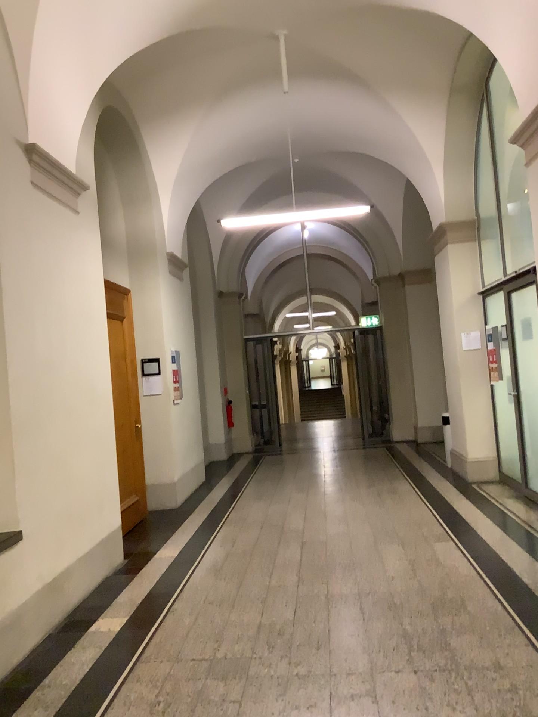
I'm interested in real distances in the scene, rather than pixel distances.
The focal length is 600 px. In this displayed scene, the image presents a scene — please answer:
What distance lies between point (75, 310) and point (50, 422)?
3.05ft

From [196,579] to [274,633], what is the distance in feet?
3.57

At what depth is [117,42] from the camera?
15.6 ft

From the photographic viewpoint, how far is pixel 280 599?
3805 millimetres

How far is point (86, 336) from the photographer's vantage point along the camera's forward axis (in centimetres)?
453

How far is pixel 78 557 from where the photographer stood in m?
4.10

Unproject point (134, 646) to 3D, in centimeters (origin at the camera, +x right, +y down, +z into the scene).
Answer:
(-73, 163, 330)

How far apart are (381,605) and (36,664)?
77.1 inches

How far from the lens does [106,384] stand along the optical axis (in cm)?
490

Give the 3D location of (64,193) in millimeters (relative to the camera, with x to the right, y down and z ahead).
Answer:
(-1469, -1138, 4336)

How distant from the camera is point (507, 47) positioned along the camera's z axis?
4.13m

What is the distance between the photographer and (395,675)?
278cm

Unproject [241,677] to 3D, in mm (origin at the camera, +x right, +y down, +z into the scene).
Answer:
(-128, 1566, 2871)

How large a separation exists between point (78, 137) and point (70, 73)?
0.44 m

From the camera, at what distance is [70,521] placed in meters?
4.00

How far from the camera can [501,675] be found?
2.72 meters

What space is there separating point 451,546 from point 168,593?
7.04ft
